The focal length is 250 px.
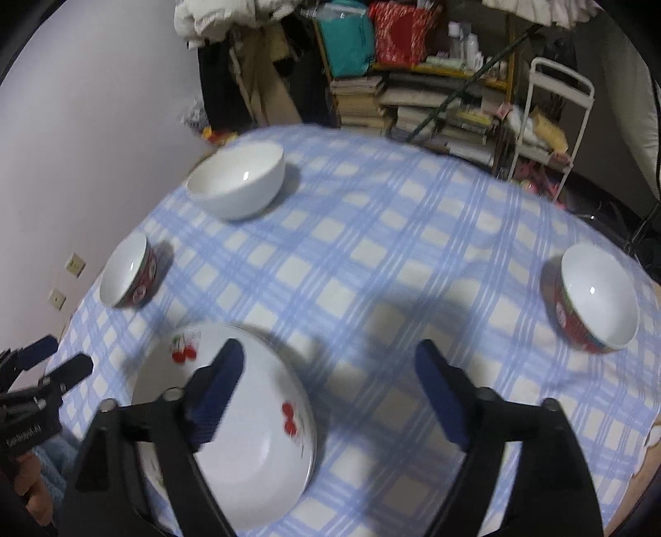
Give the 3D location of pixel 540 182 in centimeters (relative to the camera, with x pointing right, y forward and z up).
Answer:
(81.9, 68.9, 35.6)

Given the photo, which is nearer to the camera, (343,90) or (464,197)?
(464,197)

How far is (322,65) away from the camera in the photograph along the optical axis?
81.8cm

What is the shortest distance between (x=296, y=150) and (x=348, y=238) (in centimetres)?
22.3

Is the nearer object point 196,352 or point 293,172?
point 196,352

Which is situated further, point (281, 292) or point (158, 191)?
point (158, 191)

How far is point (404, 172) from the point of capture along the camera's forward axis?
0.996ft

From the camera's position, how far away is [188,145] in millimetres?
986

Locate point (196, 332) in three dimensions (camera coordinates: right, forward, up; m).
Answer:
(-0.121, 0.205, -0.054)

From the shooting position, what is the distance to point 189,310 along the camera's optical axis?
25.6 cm

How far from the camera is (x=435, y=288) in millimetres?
217

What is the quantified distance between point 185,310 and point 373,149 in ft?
1.11

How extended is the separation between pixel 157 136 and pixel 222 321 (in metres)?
1.12

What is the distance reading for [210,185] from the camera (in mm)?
324

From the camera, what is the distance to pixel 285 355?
8.36 inches

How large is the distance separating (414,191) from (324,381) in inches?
9.27

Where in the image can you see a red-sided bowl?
(597,298)

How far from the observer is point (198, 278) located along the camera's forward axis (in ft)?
0.90
